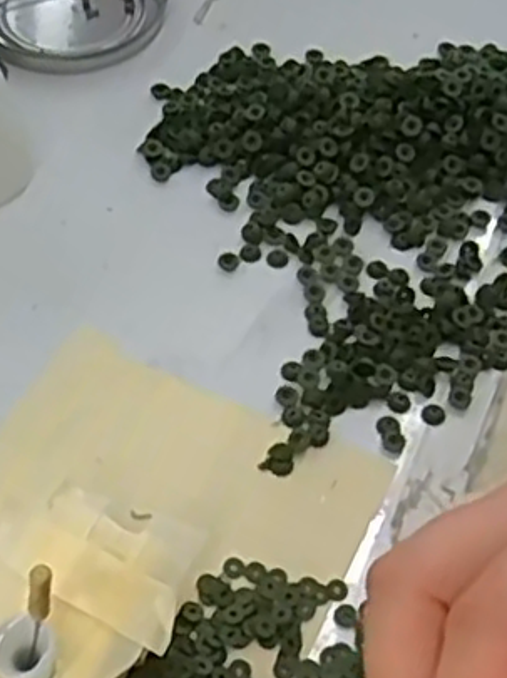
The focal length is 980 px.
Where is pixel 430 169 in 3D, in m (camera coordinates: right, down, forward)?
(0.062, -0.059, 0.348)

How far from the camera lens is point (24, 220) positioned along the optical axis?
0.333m

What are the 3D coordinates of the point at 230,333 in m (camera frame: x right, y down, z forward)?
(-0.008, -0.002, 0.316)

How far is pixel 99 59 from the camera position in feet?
1.252

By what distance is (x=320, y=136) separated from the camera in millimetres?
344

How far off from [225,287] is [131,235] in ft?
0.125

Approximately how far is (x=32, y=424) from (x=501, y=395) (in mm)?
144

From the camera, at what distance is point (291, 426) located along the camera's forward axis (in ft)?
0.967

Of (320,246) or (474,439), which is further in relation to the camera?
(320,246)

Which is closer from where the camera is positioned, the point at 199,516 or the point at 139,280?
the point at 199,516

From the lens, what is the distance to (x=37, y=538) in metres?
0.238

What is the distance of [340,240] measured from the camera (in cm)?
33.3

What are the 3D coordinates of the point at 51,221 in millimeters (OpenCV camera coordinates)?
(-70, -40, 334)

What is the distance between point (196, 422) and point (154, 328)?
1.46 inches

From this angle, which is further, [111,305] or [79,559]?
[111,305]

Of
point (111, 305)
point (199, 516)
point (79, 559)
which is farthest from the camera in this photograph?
point (111, 305)

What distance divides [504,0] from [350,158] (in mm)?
166

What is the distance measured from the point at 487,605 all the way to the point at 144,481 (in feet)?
0.430

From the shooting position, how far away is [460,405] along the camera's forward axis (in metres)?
0.302

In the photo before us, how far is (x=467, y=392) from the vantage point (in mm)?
303

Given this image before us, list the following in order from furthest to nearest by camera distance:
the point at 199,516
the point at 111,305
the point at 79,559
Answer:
1. the point at 111,305
2. the point at 199,516
3. the point at 79,559

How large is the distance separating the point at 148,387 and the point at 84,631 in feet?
0.298

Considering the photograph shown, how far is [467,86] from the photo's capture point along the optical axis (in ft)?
1.163
